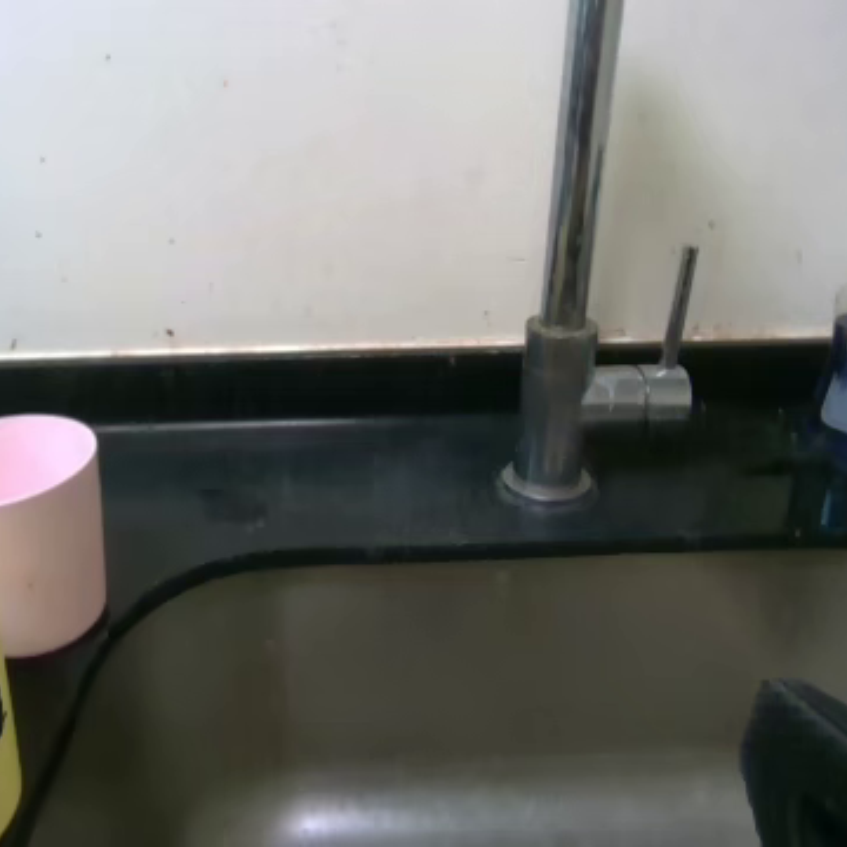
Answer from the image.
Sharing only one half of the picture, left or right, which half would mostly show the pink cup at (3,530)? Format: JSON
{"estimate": "left"}

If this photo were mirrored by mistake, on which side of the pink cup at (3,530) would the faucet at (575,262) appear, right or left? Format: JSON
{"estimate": "left"}

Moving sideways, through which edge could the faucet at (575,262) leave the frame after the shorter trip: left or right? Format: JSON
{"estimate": "right"}

